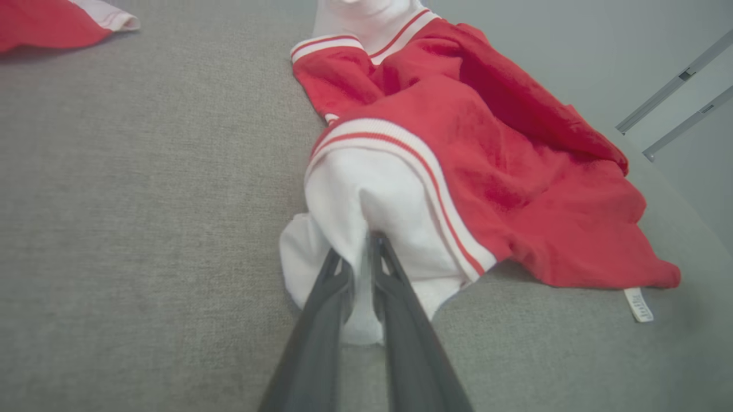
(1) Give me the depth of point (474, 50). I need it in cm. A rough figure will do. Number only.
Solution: 23
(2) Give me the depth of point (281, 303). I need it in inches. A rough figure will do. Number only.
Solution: 5
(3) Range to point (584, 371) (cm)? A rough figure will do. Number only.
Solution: 17
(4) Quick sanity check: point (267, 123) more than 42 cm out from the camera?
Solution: no
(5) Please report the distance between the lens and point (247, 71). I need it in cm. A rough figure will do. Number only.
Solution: 21
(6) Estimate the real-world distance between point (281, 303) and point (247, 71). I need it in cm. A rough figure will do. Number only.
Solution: 17
